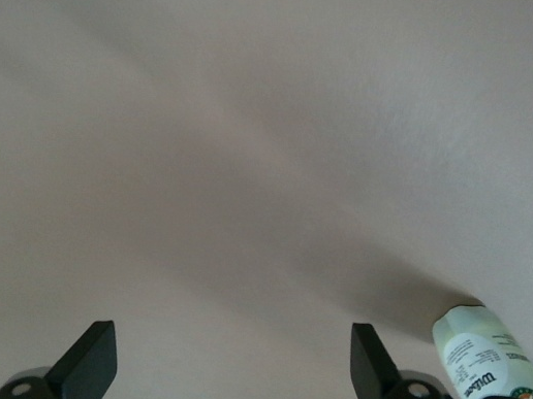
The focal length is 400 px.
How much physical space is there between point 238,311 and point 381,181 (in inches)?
7.86

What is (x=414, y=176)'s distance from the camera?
35.8cm

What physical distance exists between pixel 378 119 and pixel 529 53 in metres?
0.124

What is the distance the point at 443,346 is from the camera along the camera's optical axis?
418 millimetres

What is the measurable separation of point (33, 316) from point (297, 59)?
0.365 meters

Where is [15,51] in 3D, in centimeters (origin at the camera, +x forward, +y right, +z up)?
(28.5, -18.4, 10.9)

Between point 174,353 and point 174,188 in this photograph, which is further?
point 174,353

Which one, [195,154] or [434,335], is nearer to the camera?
[195,154]

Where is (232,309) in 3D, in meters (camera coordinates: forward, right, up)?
(0.420, -0.036, -0.115)

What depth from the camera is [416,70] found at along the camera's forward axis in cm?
31.3

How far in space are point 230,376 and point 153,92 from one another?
0.340m

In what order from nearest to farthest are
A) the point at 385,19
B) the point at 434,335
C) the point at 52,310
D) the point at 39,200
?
1. the point at 385,19
2. the point at 39,200
3. the point at 52,310
4. the point at 434,335

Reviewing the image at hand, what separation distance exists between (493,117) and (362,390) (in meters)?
0.288

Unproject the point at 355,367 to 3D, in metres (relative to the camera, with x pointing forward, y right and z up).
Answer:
(0.148, 0.032, -0.062)

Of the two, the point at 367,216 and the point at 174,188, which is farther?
the point at 367,216

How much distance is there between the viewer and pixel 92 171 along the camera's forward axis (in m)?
0.335

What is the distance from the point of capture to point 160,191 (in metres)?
0.348

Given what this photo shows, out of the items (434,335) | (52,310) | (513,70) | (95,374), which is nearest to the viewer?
(95,374)

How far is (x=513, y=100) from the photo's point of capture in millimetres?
330

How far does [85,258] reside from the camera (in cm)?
37.8

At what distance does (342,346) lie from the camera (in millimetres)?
460

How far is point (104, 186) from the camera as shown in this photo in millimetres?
343

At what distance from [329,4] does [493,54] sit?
0.445ft
